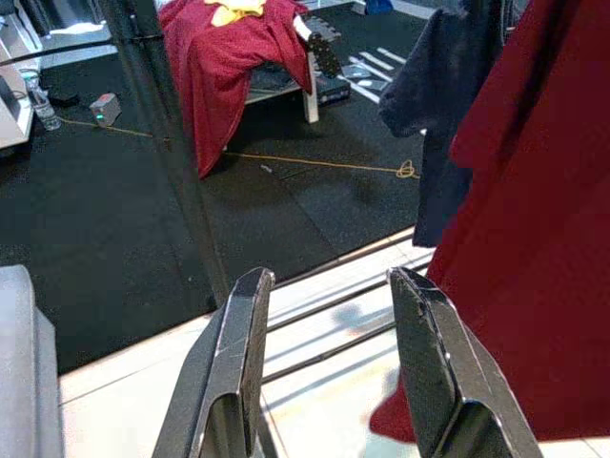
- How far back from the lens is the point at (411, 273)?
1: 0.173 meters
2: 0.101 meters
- 2
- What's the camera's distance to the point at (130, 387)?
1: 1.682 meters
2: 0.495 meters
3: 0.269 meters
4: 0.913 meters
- 4
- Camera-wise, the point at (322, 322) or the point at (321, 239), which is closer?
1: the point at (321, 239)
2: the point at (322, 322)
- 2
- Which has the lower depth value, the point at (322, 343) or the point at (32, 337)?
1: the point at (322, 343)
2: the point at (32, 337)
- 2
